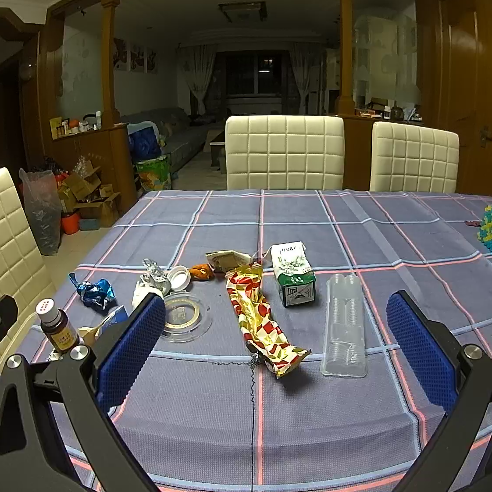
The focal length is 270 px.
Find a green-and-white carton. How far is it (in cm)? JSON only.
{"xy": [294, 276], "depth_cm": 37.0}
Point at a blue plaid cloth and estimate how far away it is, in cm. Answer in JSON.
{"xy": [222, 436], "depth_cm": 19.3}
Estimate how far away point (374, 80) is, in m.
2.16
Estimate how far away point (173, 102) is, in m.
5.17
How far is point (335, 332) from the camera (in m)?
0.30
